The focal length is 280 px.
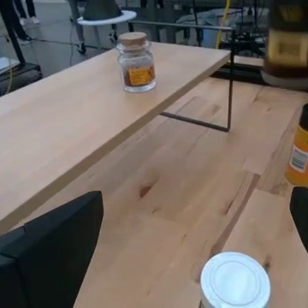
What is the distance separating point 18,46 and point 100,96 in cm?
291.4

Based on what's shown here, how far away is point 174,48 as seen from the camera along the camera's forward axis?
0.461 metres

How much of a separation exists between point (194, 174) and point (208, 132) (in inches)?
4.80

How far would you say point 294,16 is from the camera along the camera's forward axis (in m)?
0.189

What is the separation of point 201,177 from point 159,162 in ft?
0.254

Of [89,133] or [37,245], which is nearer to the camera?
[37,245]

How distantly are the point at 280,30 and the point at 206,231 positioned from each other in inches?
9.17

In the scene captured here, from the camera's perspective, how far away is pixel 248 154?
1.473ft

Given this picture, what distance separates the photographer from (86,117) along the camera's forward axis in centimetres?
29.2

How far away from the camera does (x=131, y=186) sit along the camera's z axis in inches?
16.41

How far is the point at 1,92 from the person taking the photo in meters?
2.512

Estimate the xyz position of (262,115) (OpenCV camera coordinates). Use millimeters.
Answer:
(218, -76, 544)

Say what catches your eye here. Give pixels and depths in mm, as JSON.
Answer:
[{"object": "cork-like lid", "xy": [133, 38], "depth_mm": 300}]

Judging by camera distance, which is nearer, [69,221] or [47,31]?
[69,221]

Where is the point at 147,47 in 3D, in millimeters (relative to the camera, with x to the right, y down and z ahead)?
(-6, -118, 309)

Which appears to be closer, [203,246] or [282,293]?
[282,293]

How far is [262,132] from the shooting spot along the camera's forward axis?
1.627 ft

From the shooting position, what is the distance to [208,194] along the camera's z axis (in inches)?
15.15
